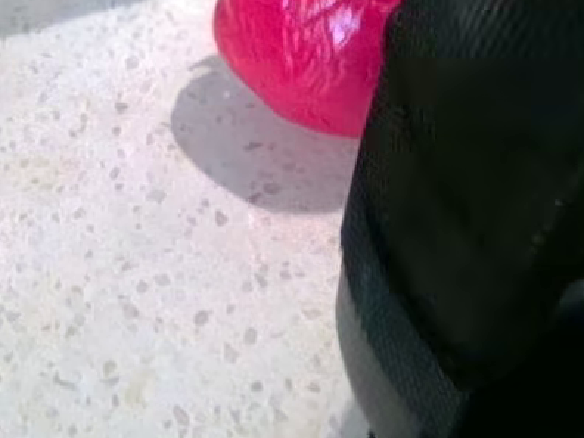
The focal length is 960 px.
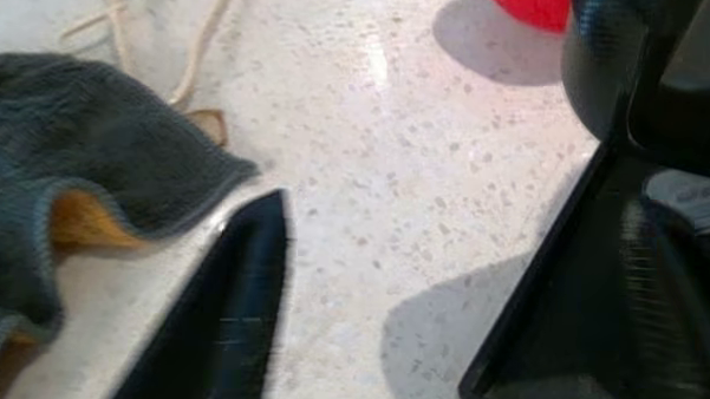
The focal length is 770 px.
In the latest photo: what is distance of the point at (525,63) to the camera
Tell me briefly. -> I'd say 30.0 cm.
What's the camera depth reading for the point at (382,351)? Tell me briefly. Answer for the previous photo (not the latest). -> About 13.1 cm.
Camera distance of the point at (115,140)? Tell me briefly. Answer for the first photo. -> The point at (115,140) sits about 27.3 cm away.
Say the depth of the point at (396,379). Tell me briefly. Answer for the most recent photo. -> 22.9 cm or so.
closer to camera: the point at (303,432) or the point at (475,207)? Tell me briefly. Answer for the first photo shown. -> I'd say the point at (475,207).
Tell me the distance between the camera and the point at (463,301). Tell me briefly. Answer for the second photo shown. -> The depth is 24.1 cm.
